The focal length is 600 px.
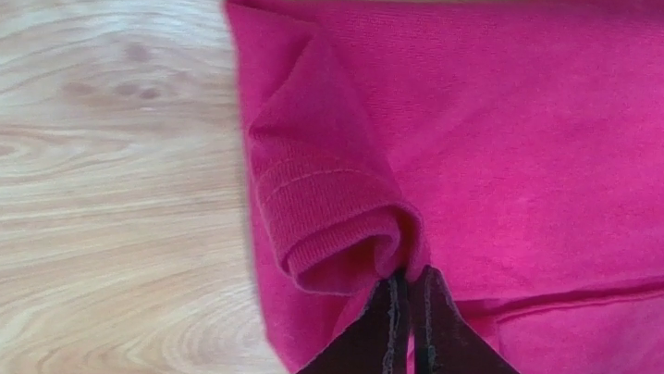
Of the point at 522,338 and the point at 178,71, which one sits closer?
the point at 178,71

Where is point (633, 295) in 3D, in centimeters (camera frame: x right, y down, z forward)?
(11.4, 4.1, 21.2)

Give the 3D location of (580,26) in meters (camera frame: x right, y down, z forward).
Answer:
(0.065, -0.042, 0.152)

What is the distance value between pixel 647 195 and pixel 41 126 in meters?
0.18

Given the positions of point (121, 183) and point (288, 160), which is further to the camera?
point (121, 183)

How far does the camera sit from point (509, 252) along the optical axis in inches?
7.81

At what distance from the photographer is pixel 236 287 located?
0.21m

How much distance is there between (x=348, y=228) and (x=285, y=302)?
70 mm

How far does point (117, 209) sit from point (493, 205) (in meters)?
0.11

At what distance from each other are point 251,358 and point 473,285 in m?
0.09

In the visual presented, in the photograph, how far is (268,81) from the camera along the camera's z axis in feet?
0.51

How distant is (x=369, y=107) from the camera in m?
0.16

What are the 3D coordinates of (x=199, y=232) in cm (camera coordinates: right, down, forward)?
(-4.0, 1.4, 19.2)

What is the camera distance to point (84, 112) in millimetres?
167

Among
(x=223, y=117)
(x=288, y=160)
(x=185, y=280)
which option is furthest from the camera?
(x=185, y=280)

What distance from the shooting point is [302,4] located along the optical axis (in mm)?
149

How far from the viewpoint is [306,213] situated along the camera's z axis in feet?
0.45

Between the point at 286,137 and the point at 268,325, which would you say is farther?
the point at 268,325

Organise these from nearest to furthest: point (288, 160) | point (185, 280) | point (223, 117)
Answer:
point (288, 160) < point (223, 117) < point (185, 280)

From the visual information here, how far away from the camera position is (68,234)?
190 millimetres

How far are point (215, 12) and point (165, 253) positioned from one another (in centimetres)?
8.1

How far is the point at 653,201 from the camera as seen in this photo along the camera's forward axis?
186 mm

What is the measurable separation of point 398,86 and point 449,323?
0.255ft
